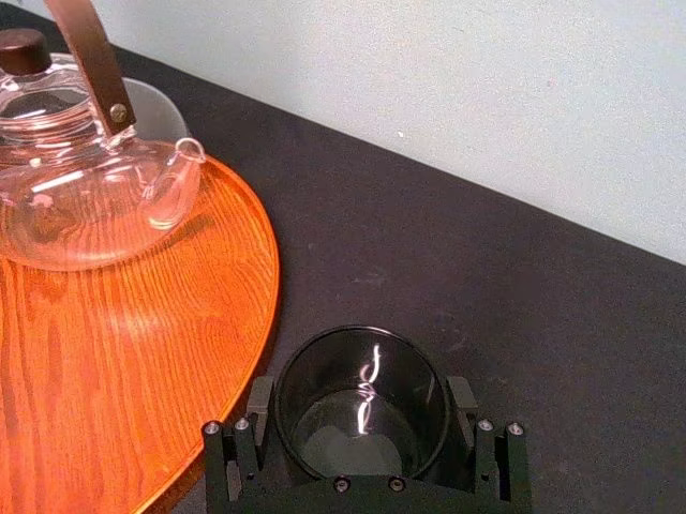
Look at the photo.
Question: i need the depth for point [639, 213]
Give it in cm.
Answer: 29.4 cm

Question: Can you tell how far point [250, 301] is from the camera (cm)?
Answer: 25.7 cm

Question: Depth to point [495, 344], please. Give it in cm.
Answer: 24.6 cm

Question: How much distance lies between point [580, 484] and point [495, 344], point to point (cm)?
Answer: 7.9 cm

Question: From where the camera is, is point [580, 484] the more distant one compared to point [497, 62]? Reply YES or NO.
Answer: NO

